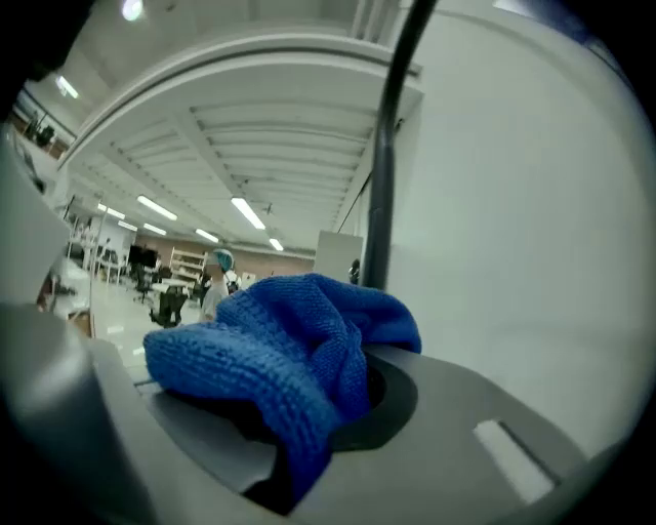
Report the depth value at the pole located at (387, 154). (Unit: m)

0.14

What's the camera depth reading for point (214, 157), in m?

1.50

Tell me how far into the scene point (257, 160) sits, measured from the camera. (Unit: m)

1.68

Quick one: depth of point (274, 178), in m?

2.08

